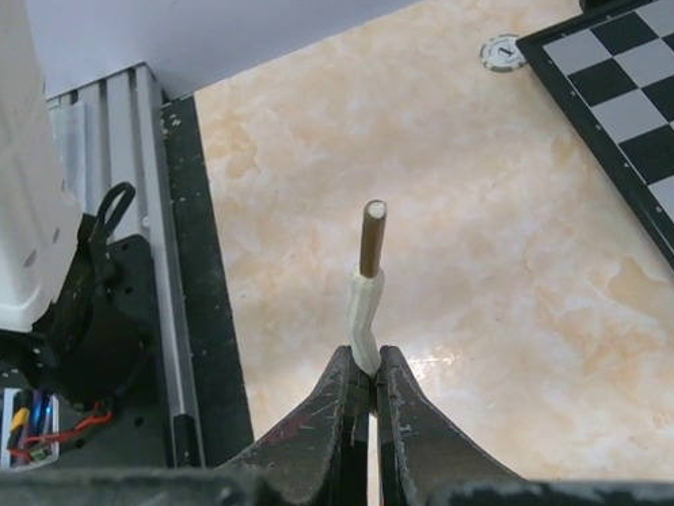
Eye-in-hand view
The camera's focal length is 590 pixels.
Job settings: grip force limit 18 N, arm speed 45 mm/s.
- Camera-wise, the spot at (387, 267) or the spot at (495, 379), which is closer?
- the spot at (495, 379)
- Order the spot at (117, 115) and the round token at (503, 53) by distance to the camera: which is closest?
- the round token at (503, 53)
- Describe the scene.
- A dark two-fingered gripper holds a thin stick with a pale, cream-colored wrapping above a glossy beige marbled surface. A black and grey checkered board and a round chip are at the upper right. On the left are a metal rail, part of a white machine and some colored wires.
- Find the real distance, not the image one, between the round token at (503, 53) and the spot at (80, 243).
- 33.6 cm
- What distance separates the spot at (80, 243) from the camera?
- 30.2 cm
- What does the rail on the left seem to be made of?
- It seems to be made of metal, probably aluminum.
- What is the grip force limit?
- 18 N
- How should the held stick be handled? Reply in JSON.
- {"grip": "gentle but firm", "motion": "slow and steady", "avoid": "bumping the exposed tip"}
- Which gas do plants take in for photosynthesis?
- Carbon dioxide
